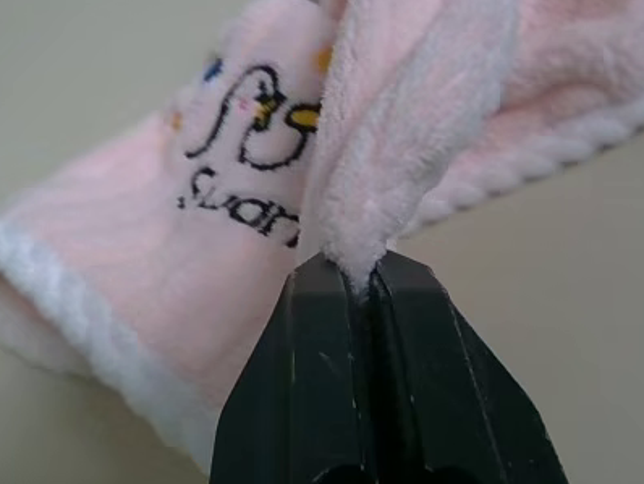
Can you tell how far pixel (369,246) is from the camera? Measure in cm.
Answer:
8.4 cm
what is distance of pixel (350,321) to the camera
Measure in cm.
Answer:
7.4 cm
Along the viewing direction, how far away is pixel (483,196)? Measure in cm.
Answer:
15.9 cm
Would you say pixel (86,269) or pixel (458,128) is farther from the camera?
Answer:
pixel (86,269)
